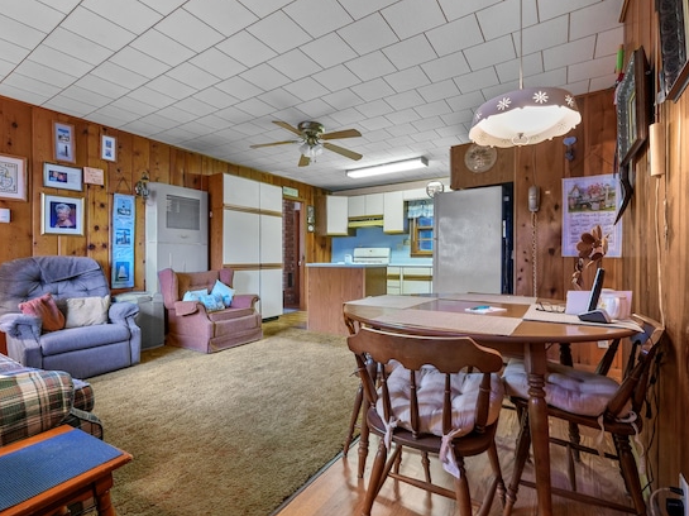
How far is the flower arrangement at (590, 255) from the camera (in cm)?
156.1
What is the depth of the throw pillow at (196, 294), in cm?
395.5
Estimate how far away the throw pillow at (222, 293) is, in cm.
418.8
